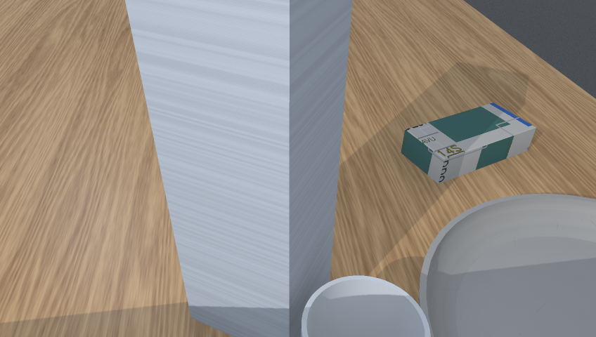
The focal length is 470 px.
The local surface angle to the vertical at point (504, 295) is 90°.
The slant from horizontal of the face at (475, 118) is 0°.
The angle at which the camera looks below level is 37°.
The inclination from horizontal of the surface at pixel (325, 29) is 90°.
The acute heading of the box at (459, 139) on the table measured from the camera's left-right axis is 28°.
